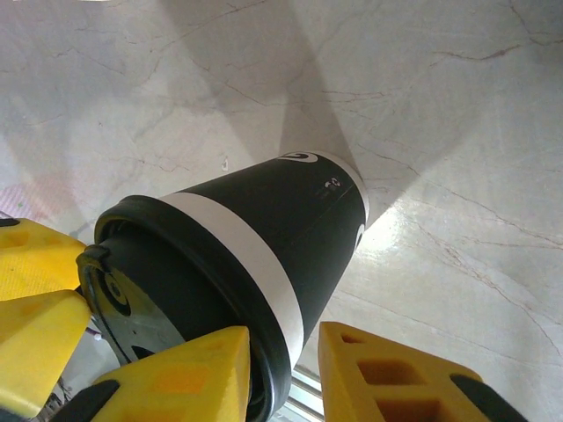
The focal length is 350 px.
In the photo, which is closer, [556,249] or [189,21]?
[556,249]

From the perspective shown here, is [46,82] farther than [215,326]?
Yes

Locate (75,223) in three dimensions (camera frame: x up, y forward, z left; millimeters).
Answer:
(-14, 404, 238)

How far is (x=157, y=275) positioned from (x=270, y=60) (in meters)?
0.14

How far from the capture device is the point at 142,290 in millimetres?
90

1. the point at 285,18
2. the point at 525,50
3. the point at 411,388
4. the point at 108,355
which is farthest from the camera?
the point at 108,355

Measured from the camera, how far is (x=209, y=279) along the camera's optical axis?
0.09 meters

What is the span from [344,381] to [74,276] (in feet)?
0.48

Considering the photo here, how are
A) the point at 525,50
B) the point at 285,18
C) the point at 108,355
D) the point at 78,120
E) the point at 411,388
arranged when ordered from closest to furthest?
the point at 411,388 → the point at 525,50 → the point at 285,18 → the point at 78,120 → the point at 108,355

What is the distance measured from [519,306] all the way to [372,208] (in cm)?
8.4

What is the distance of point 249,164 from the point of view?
0.22 metres

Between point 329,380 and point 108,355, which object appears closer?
point 329,380

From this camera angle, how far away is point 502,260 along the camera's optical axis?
6.34 inches

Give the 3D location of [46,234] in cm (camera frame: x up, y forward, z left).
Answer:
(-1.0, 15.4, 10.4)

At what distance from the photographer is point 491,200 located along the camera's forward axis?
0.15 meters

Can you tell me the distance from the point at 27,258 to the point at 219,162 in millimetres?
124

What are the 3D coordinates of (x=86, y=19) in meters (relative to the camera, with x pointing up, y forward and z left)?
(0.139, 0.247, 0.138)

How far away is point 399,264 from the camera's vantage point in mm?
192

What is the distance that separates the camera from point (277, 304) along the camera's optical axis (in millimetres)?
100

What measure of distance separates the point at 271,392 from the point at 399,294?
126mm

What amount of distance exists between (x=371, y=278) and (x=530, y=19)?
141 millimetres

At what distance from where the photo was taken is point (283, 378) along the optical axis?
0.329 feet

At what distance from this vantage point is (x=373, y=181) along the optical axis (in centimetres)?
18.0
